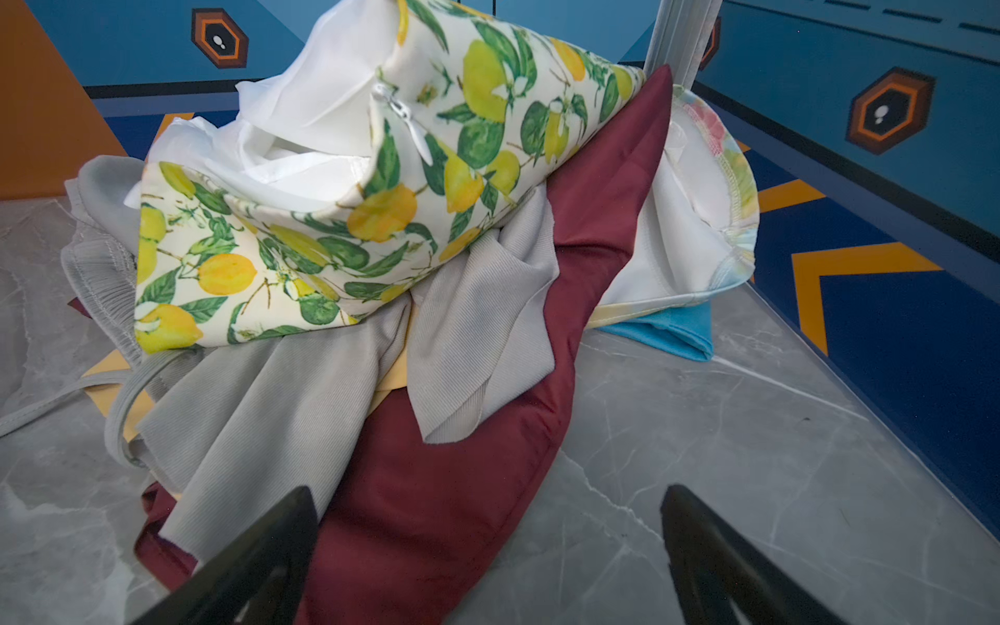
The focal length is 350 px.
> To blur out the part of the cloth at pixel column 675, row 330 for privacy, which half of the image should I blur, left or right?
[A] left
[B] right
[B]
> Suppose the lens faces north horizontally: is the cloth at pixel column 675, row 330 more to the west or east of the image centre?
[A] east
[B] west
[A]
